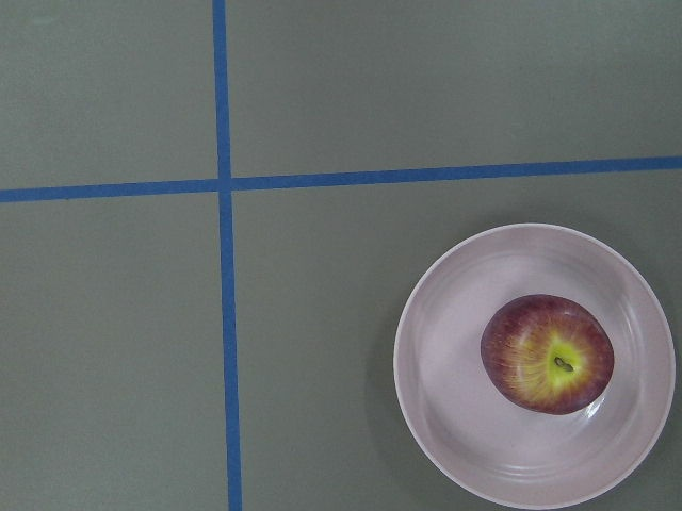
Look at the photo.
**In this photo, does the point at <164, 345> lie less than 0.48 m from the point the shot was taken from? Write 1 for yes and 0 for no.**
1

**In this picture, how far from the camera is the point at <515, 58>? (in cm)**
39.5 cm

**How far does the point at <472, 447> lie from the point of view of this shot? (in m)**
0.367 m

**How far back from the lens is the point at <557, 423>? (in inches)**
14.5 in

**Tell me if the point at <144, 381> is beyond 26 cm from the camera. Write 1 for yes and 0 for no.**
1

